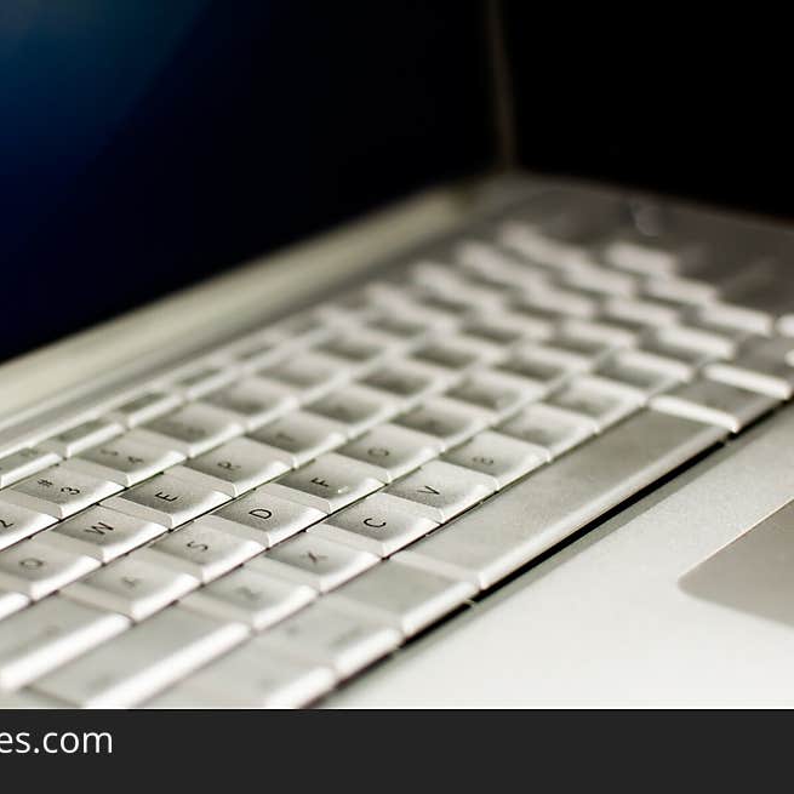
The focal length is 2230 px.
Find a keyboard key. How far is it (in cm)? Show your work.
Pixel: (561, 498)
Endpoints: (426, 569), (712, 426)
Size in pixels = sqrt((712 - 426)^2 + (569 - 426)^2) = 320 px
True size ≈ 5.6 cm
Distance from the camera = focal length * true size / size in pixels = 2230 * 5.6 / 320 = 39.0 cm
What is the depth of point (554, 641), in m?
0.35
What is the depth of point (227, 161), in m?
0.50
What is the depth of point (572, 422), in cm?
41.7
